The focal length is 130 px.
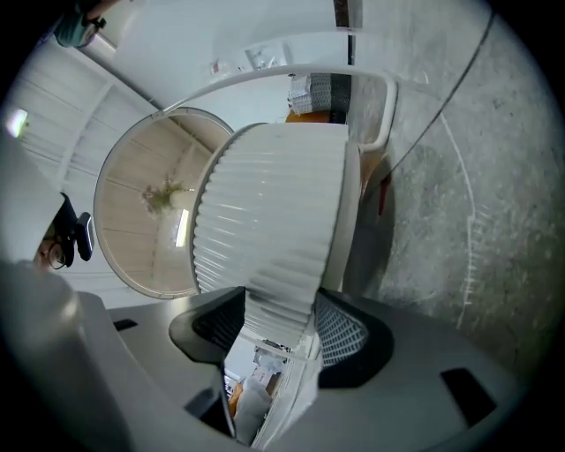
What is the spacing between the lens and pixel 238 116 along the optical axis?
1653 millimetres

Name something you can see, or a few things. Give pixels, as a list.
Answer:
- drawer (274, 266)

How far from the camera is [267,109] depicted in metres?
1.443
